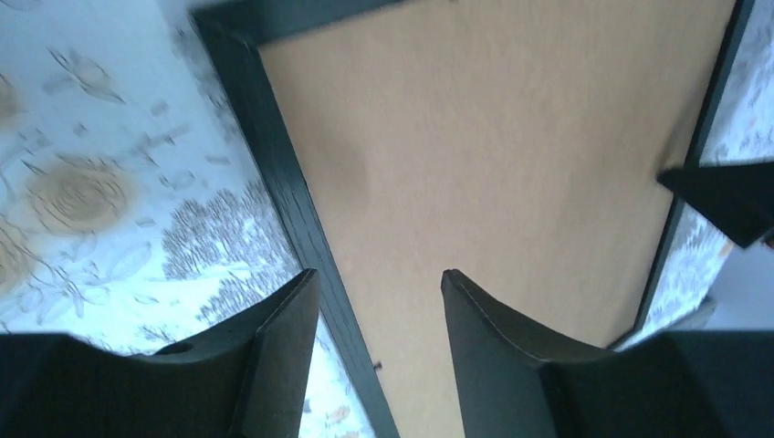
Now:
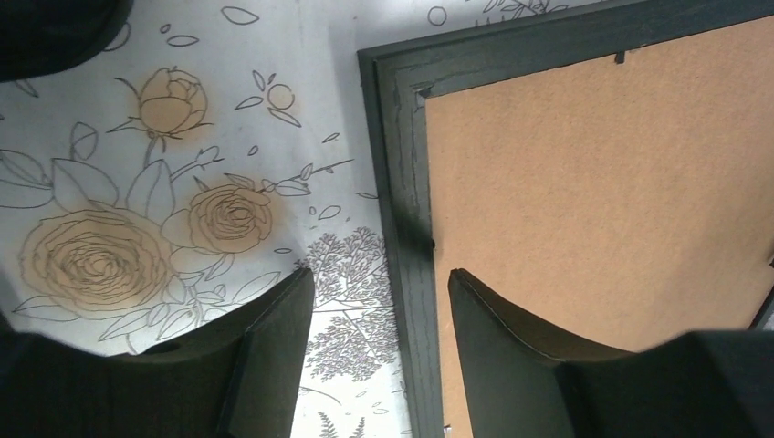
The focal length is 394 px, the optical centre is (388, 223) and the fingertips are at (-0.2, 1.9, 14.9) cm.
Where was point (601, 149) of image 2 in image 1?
[459, 82]
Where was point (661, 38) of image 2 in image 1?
out of view
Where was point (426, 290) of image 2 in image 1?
[312, 231]
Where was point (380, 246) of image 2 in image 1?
[247, 206]
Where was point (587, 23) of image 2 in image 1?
out of view
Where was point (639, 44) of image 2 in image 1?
out of view
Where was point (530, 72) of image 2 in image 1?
[361, 10]
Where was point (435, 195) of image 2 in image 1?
[298, 144]
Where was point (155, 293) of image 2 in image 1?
[22, 280]
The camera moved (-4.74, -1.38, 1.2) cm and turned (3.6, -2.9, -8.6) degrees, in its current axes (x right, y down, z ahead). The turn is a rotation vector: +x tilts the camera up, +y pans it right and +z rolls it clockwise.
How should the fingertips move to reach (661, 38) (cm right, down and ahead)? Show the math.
In image 1: out of view, so can't triangulate
Estimated depth ~ 14.7 cm
Right of the camera ~ 10.3 cm
Down from the camera ~ -7.0 cm
Offset = (right, down, depth) - fingertips = (10.3, -7.0, 14.7) - (-0.2, 1.9, 14.9) = (10.5, -8.9, -0.2) cm
Would the fingertips close on that exact spot? no
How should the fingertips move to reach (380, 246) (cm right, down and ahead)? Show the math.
In image 1: (247, 206)
Lens distortion: small
Corrected for the turn = (247, 206) rotated by (-3.6, 2.9, 8.6) degrees = (272, 212)
Shift in x = 272 - 380 = -108 px
Pixels from centre = 272 - 388 = -116 px
Depth = (focal length * move right - pixels from centre * move ahead) / shift = (394 * (-4.74) - (-116) * 1.2) / (-108) = (-1867.56 - (-139.2)) / (-108) = -1728.36 / (-108) = 16.0 cm
Right of the camera = (x - centre x) * depth / focal length = (380 - 388) * 16.0 / 394 = -0.3 cm
Down from the camera = (y - centre y) * depth / focal length = (246 - 223) * 16.0 / 394 = 0.9 cm
Offset = (right, down, depth) - fingertips = (-0.3, 0.9, 16.0) - (-0.2, 1.9, 14.9) = (-0.1, -1.0, 1.1) cm
Would the fingertips close on that exact spot? maybe
